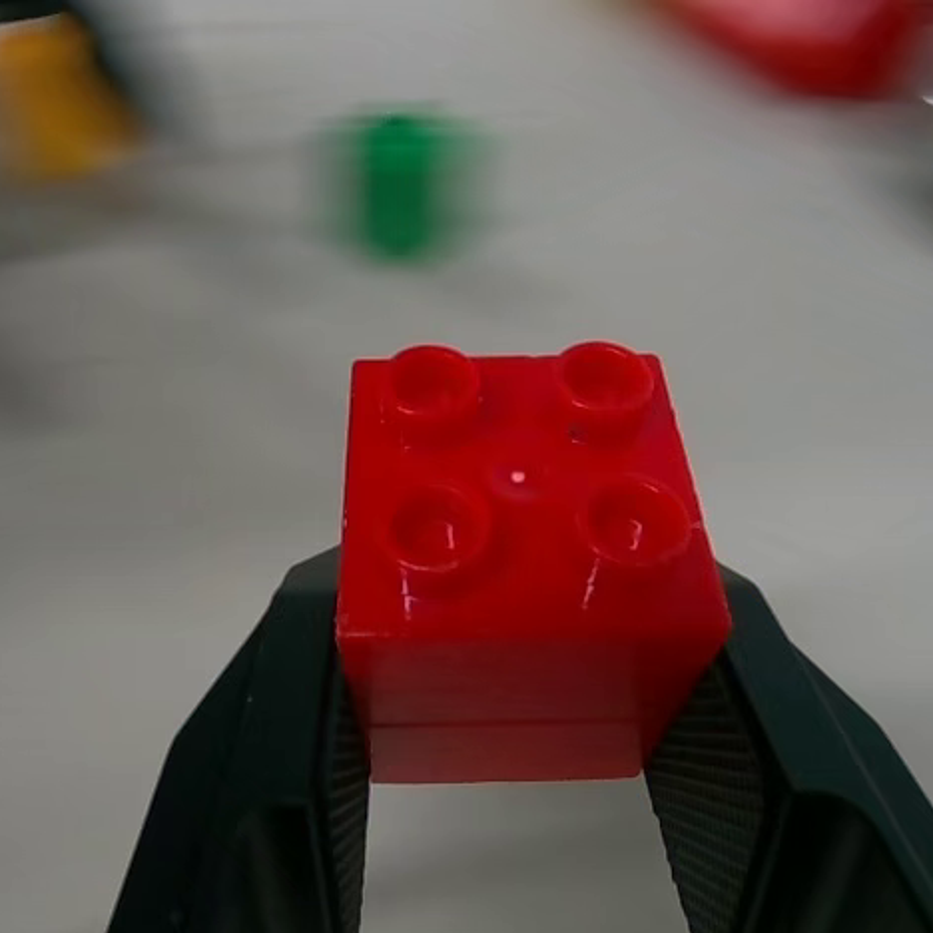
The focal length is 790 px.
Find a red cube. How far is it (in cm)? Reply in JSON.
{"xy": [533, 617], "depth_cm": 6.4}
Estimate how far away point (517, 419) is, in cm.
7.6
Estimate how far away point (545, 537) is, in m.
0.068
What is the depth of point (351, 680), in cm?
6.9
